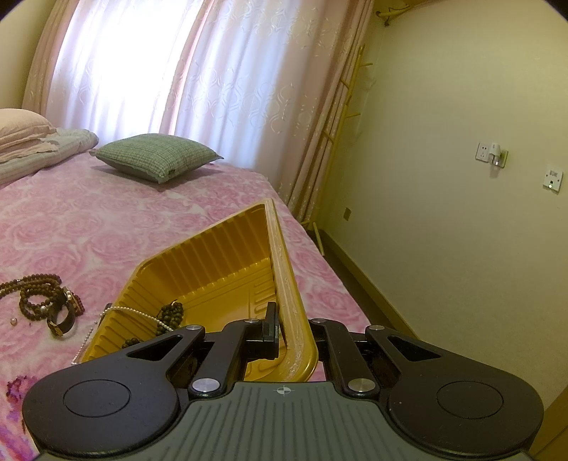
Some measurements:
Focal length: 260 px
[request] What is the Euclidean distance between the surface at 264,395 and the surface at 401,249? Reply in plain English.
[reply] The segment joining the surface at 264,395 and the surface at 401,249 has a length of 1.5 meters.
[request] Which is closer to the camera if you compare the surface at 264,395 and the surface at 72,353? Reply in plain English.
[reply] Depth-wise, of the surface at 264,395 and the surface at 72,353, the nearer is the surface at 264,395.
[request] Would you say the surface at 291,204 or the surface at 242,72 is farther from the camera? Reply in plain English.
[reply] When the surface at 291,204 and the surface at 242,72 are compared by camera distance, the farther is the surface at 291,204.
